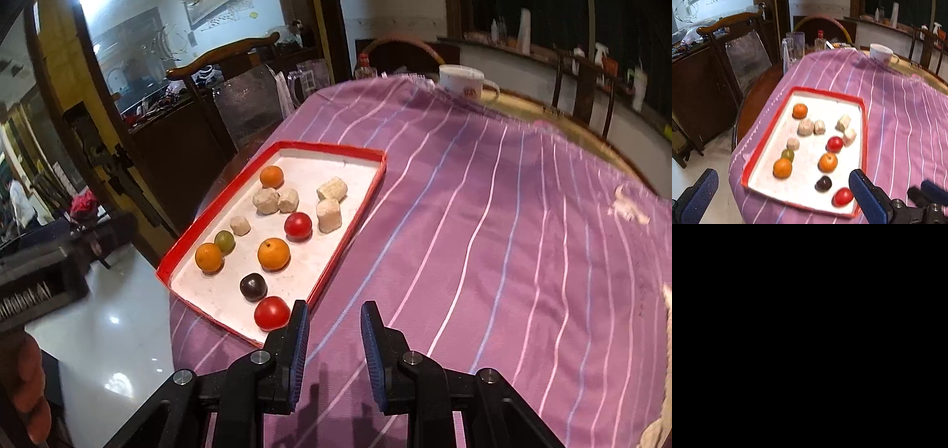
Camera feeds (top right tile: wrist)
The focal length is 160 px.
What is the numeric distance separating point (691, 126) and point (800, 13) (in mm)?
1780

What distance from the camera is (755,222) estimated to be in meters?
0.216

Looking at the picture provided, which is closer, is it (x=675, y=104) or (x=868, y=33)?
(x=675, y=104)

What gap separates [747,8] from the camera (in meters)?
1.115

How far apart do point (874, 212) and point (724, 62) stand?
72.6 centimetres

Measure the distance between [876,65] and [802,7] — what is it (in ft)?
5.189

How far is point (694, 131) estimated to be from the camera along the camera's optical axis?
3.366ft

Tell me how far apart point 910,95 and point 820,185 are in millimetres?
471

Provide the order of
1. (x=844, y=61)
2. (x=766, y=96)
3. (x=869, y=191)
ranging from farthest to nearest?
(x=844, y=61) → (x=766, y=96) → (x=869, y=191)

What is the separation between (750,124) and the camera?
403 mm

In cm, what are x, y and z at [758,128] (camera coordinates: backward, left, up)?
(-36.8, 12.8, -4.1)

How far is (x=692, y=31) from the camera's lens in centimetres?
83.7

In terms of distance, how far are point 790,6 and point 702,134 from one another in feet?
6.008

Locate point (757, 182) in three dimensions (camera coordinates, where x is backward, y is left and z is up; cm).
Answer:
(-25.2, 9.4, -13.1)

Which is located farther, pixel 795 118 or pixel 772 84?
pixel 772 84

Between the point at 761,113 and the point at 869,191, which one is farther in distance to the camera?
the point at 761,113

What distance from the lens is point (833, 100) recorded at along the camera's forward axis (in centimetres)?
43.2

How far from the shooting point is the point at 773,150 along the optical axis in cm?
30.8

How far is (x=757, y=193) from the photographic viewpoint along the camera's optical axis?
249mm

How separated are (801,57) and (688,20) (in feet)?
3.186

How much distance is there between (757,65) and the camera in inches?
30.35

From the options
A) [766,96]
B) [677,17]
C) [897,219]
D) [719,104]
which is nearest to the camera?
[897,219]

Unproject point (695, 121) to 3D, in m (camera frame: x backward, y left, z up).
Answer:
(-1.003, 0.915, -0.059)
